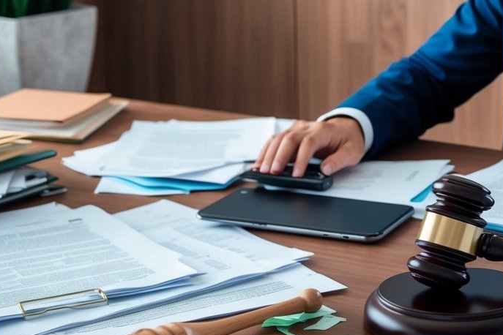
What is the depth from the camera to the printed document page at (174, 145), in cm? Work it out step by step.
Opposite edges: (103, 153), (262, 148)
Real size across the line of sight ≈ 27.3 cm
Size in the image = √((262 − 103)² + (153 − 148)²) = 159 px
Focal length ≈ 930 px
Distance = focal length × real size ÷ size in the image = 930 × 27.3 ÷ 159 = 159.7 cm
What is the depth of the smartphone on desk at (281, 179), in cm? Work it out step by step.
Opposite edges: (240, 174), (333, 182)
Real size across the line of sight ≈ 13.7 cm
Size in the image = √((333 − 240)² + (182 − 174)²) = 93 px
Distance = focal length × real size ÷ size in the image = 930 × 13.7 ÷ 93 = 137.0 cm
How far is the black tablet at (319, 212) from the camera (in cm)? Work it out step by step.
Opposite edges: (214, 202), (401, 225)
Real size across the line of sight ≈ 25.2 cm
Size in the image = √((401 − 214)² + (225 − 202)²) = 188 px
Distance = focal length × real size ÷ size in the image = 930 × 25.2 ÷ 188 = 124.7 cm
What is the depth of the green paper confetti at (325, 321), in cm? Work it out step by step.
Opposite edges: (304, 329), (346, 319)
Real size across the line of sight ≈ 4.3 cm
Size in the image = √((346 − 304)² + (329 − 319)²) = 43 px
Distance = focal length × real size ÷ size in the image = 930 × 4.3 ÷ 43 = 93.0 cm
